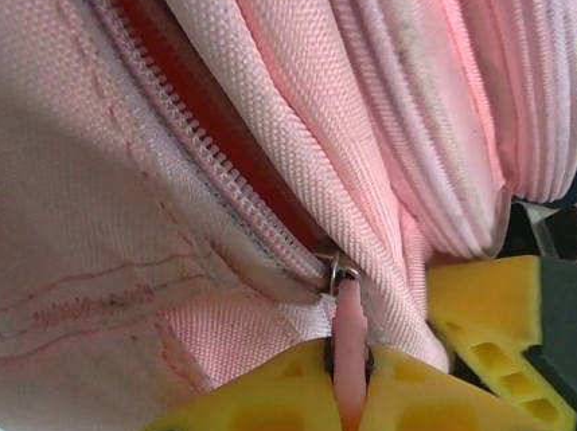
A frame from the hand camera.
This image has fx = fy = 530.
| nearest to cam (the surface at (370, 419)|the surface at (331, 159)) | surface at (370, 419) |
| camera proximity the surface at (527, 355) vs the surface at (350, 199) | surface at (350, 199) |
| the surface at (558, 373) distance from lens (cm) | 14.8 |
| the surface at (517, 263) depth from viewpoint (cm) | 16.4 |
